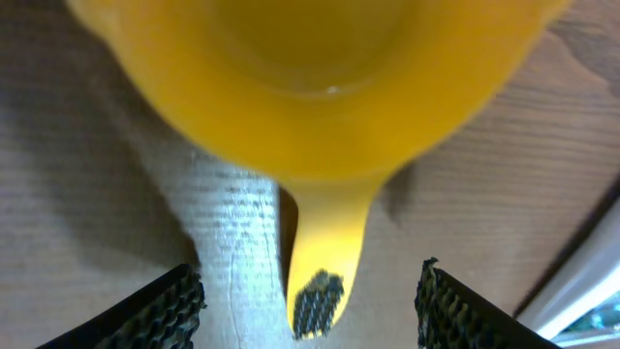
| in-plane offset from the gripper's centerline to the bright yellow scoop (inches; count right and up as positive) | [0.1, 2.3] |
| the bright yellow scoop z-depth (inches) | 2.9 |
